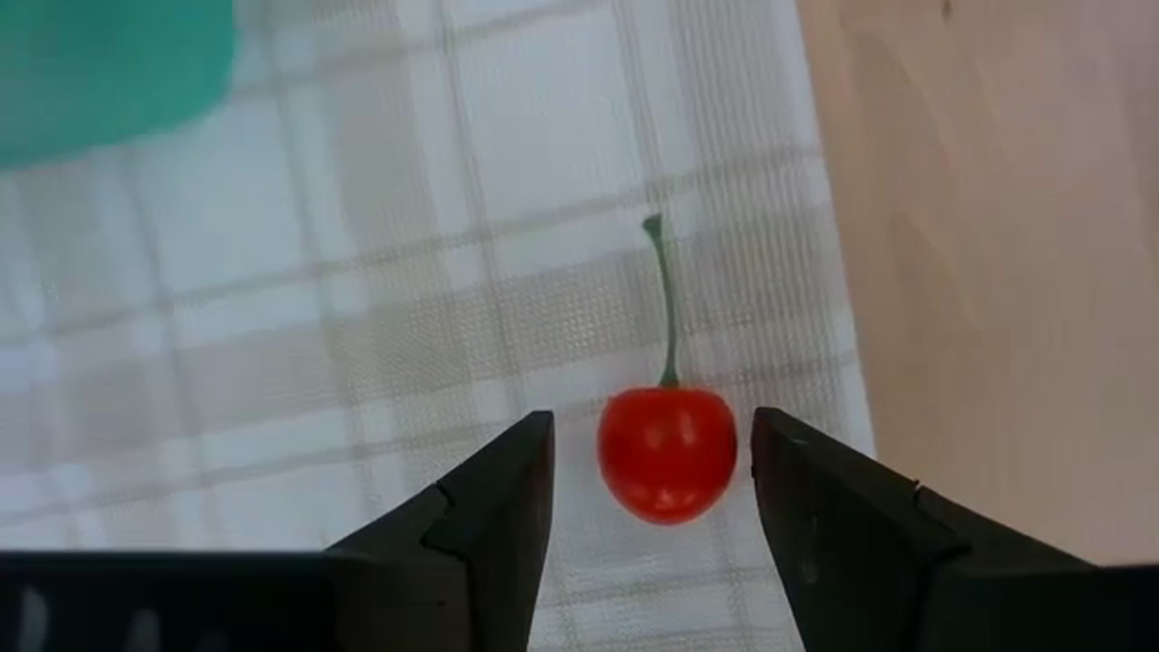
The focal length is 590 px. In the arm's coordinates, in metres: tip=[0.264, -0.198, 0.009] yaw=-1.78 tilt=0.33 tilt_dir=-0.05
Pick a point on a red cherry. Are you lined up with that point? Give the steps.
Red cherry: at (669, 450)
Spot straight below the gripper: (638, 434)
Offset right in the image ≈ 0.004 m
Offset up in the image ≈ -0.001 m
Image right, in the arm's axes = (cos(yaw), sin(yaw)) = (cos(-1.78), sin(-1.78)) = (-0.208, -0.978)
Image up, in the arm's axes = (-sin(yaw), cos(yaw)) = (0.978, -0.208)
Move = offset right × image right + offset up × image up = 0.004 × (-0.208, -0.978) + (-0.001) × (0.978, -0.208) = (-0.002, -0.004) m
Target = tip + move = (0.264, -0.198) + (-0.002, -0.004) = (0.262, -0.202) m
Distance to move = √((-0.002)² + (-0.004)²) = 0.004 m
Lined up (within 0.02 m)? 0.004 < 0.02, so yes
